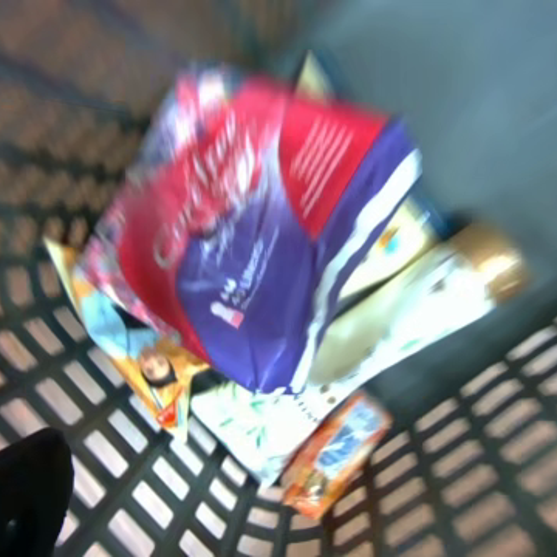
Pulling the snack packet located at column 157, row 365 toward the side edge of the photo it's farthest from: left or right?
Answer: Right
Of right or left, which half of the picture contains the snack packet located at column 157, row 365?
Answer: Left
